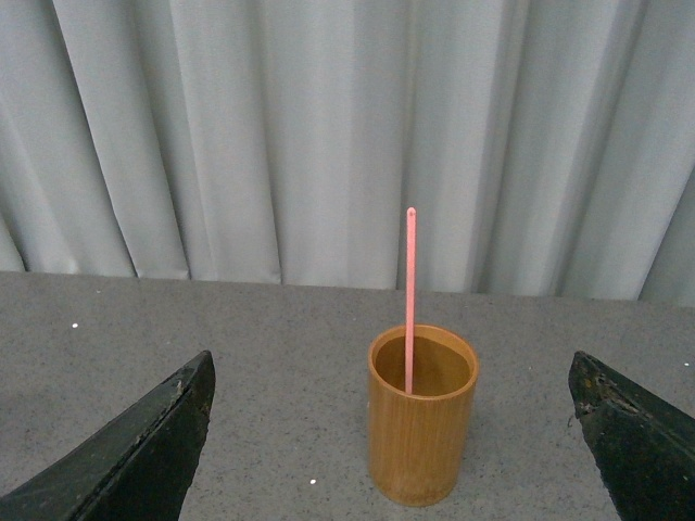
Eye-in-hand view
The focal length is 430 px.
[INFO] the spot at pixel (440, 134) camera range: 21 inches.
[INFO] which farther the spot at pixel (307, 83) or the spot at pixel (96, 225): The spot at pixel (96, 225).
[INFO] Distance (the spot at pixel (194, 376), the spot at pixel (525, 245)): 24 inches.
[INFO] camera depth of the spot at pixel (525, 245): 25 inches.
[INFO] the spot at pixel (194, 376) z distance from camera: 3 inches.
[INFO] closer one (the spot at pixel (653, 415), the spot at pixel (658, 252)): The spot at pixel (653, 415).
